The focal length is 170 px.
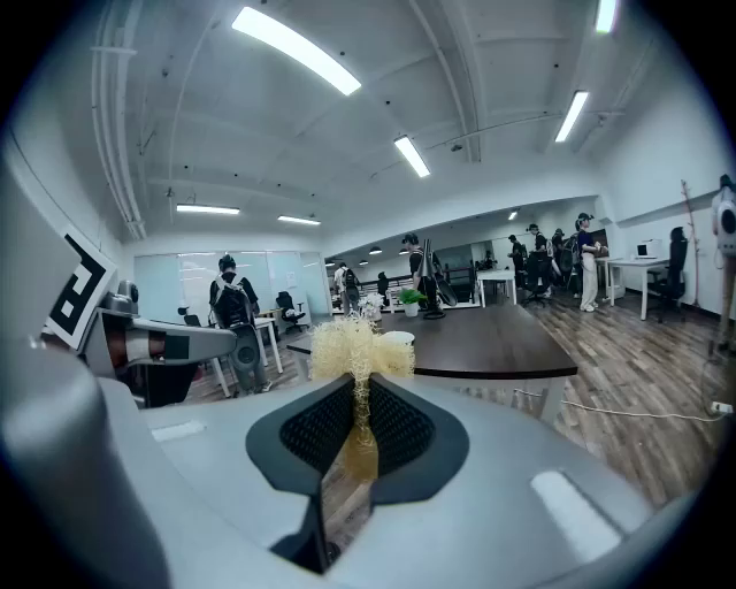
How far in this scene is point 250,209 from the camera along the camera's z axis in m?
3.931

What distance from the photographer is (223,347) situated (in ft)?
0.443

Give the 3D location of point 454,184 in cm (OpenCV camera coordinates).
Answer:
(198.4, -236.1, 331.0)

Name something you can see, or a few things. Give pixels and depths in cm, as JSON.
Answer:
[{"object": "scrubber", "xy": [354, 352], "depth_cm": 10.8}]

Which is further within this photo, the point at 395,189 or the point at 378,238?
the point at 378,238

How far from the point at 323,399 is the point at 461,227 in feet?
17.798

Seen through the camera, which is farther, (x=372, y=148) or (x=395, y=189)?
(x=395, y=189)

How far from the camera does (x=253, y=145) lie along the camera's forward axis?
7.110 feet

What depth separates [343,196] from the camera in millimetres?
4493

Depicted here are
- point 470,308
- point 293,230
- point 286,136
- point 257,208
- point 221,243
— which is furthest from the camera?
point 293,230

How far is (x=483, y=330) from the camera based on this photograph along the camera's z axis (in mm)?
648

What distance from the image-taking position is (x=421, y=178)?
3.614 meters

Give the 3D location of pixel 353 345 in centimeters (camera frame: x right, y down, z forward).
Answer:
(-0.8, 3.6, 11.0)

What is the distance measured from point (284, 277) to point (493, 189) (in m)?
5.664

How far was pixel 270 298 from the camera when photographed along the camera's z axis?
4.321 metres

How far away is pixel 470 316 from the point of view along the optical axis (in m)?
0.869

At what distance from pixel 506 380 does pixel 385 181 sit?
467.2 cm

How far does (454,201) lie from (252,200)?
4833 mm
